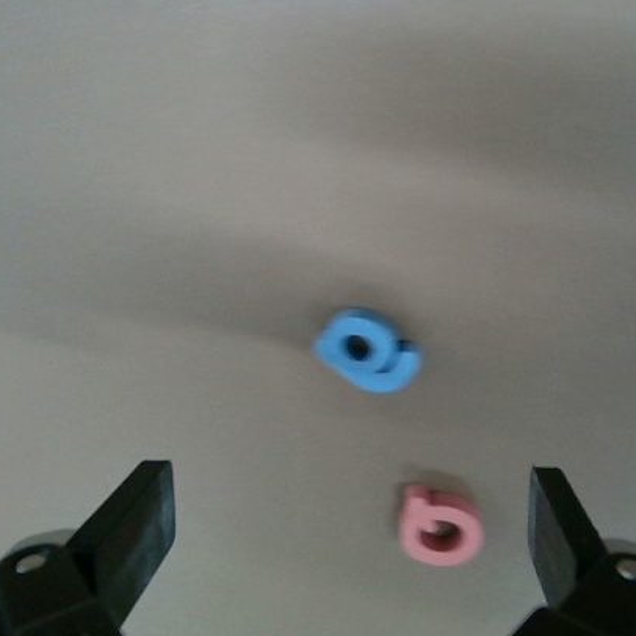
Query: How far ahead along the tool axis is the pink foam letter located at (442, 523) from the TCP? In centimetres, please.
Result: 7.7cm
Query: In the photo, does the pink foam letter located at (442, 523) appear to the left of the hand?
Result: no
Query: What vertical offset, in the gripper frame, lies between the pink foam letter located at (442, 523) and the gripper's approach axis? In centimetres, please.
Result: down: 4.9cm
